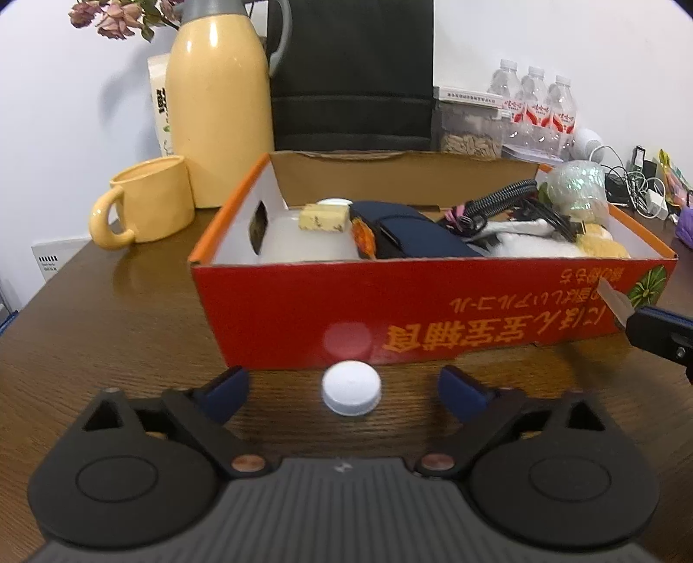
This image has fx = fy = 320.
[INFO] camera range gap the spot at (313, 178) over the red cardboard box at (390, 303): 0.186m
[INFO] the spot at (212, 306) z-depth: 0.141m
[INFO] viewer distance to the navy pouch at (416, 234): 0.211m
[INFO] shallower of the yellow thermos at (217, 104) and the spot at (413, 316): The spot at (413, 316)
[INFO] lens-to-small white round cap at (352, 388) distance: 0.153m
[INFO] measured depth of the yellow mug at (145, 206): 0.289m
